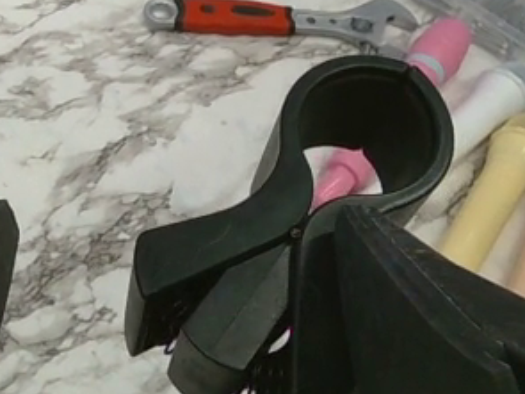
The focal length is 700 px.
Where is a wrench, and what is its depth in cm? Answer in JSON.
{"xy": [207, 15], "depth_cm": 61.0}
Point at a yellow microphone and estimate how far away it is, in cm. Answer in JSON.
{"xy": [518, 155], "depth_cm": 54.4}
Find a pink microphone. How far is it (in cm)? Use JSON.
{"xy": [440, 50], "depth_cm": 59.7}
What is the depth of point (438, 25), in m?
0.618
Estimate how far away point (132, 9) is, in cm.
61.9
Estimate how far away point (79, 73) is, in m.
0.568
